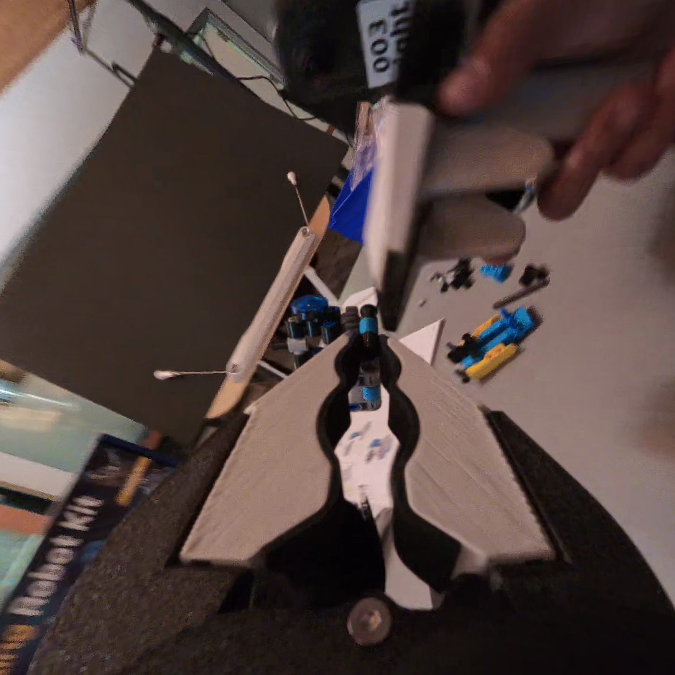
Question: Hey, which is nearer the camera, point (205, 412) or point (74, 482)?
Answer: point (74, 482)

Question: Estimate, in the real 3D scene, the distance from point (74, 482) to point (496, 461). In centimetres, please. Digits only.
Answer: 42.3

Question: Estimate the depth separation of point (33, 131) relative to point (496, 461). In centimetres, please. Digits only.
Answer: 365.2

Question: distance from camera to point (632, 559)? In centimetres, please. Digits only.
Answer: 5.5

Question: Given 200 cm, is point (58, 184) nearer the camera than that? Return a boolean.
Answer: False

